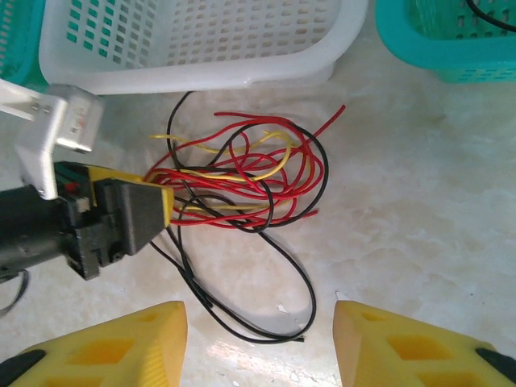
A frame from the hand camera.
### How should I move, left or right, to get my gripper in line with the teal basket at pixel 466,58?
right

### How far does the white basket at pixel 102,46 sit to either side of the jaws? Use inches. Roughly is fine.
6 in left

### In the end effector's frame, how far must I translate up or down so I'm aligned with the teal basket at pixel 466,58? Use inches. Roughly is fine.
3 in up

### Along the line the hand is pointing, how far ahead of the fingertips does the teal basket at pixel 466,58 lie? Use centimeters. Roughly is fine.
about 8 cm

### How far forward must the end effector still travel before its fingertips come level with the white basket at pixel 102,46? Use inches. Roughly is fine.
about 10 in

